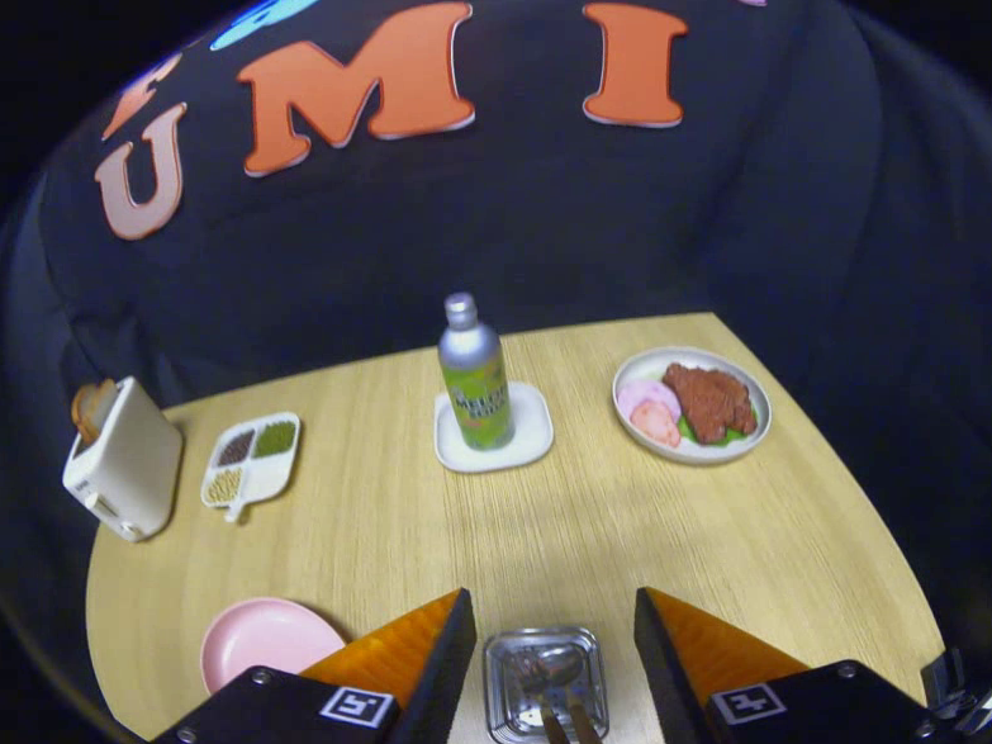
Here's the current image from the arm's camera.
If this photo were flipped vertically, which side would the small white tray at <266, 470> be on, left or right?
left

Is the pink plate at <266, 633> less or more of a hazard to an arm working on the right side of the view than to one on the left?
less

